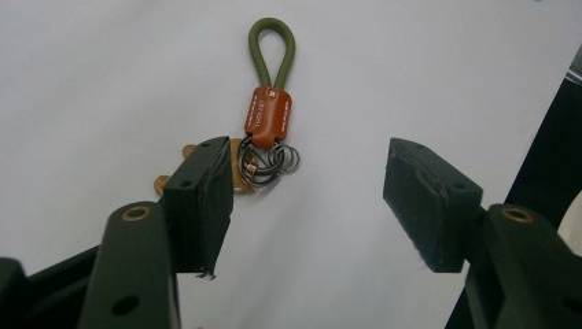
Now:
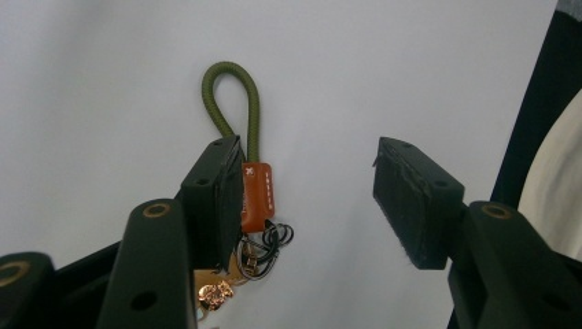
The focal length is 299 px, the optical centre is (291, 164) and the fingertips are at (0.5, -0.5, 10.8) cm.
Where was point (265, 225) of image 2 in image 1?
[273, 142]
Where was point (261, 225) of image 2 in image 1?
[270, 140]
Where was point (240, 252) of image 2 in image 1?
[242, 157]
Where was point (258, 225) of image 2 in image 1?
[268, 140]
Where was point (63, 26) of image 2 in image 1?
out of view
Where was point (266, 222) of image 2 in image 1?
[276, 140]
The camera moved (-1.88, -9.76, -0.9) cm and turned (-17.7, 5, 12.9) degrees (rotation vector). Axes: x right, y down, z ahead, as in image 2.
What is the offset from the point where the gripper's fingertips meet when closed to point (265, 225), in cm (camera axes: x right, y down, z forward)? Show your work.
Match in image 1: (273, 142)
Lens distortion: small
With the camera's turn undone = (273, 142) rotated by (17.7, -5, -12.9) degrees = (228, 52)
Parallax in y = 52 - 225 = -173 px
Pixels from centre = 52 - 164 = -112 px
Depth = (focal length · move down - pixels from centre · move ahead) / parallax = (299 · (-9.76) - (-112) · (-0.9)) / (-173) = (-2918.24 - 100.8) / (-173) = -3019.04 / (-173) = 17.5 cm
Right of the camera = (x - centre x) · depth / focal length = (265 - 291) · 17.5 / 299 = -1.5 cm
Down from the camera = (y - centre y) · depth / focal length = (225 - 164) · 17.5 / 299 = 3.6 cm
Offset = (right, down, depth) - fingertips = (-1.5, 3.6, 17.5) - (0.5, -0.5, 10.8) = (-2.0, 4.1, 6.7) cm
Is that point where the fingertips would close? no
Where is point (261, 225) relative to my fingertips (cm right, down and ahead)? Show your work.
Match in image 1: (270, 140)
Lens distortion: small
With the camera's turn undone = (270, 140) rotated by (17.7, -5, -12.9) degrees = (225, 50)
Parallax in y = 50 - 225 = -175 px
Pixels from centre = 50 - 164 = -114 px
Depth = (focal length · move down - pixels from centre · move ahead) / parallax = (299 · (-9.76) - (-114) · (-0.9)) / (-175) = (-2918.24 - 102.6) / (-175) = -3020.84 / (-175) = 17.3 cm
Right of the camera = (x - centre x) · depth / focal length = (261 - 291) · 17.3 / 299 = -1.7 cm
Down from the camera = (y - centre y) · depth / focal length = (225 - 164) · 17.3 / 299 = 3.5 cm
Offset = (right, down, depth) - fingertips = (-1.7, 3.5, 17.3) - (0.5, -0.5, 10.8) = (-2.2, 4.0, 6.5) cm
Is that point where the fingertips would close? no
